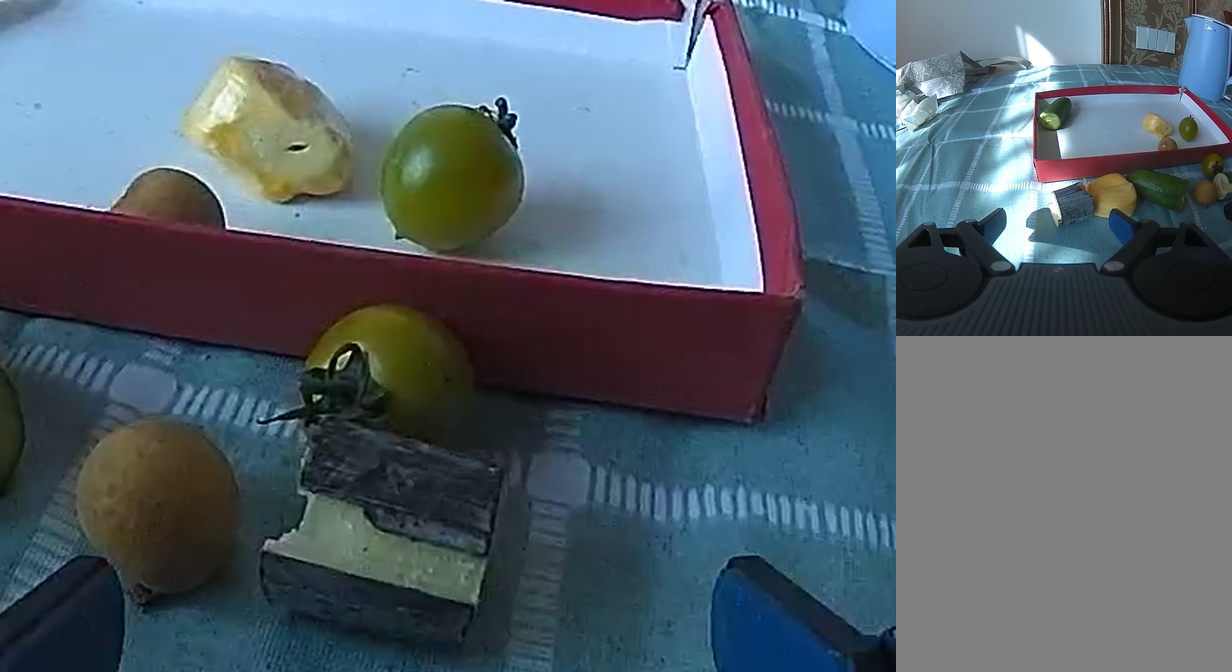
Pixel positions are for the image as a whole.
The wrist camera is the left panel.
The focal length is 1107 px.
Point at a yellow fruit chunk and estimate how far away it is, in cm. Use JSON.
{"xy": [269, 128], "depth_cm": 28.0}
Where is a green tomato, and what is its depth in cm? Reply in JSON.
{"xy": [452, 179], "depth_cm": 26.5}
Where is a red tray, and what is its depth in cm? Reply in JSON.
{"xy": [194, 273], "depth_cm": 22.8}
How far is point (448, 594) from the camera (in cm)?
17.2
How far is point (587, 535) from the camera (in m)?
0.216
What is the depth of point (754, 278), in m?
0.262
